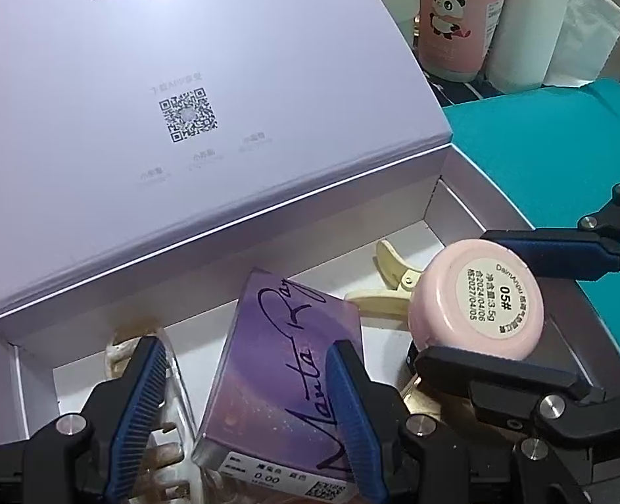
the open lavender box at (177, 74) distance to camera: 14.4 centimeters
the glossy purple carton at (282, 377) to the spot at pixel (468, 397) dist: 5.9 centimeters
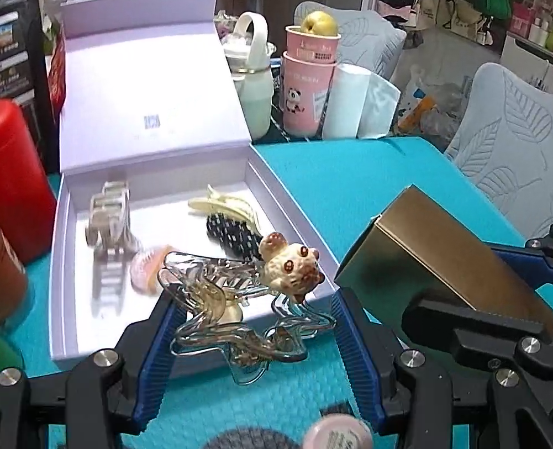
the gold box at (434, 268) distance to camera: 10.7 centimeters
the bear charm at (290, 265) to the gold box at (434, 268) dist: 5.0 centimeters
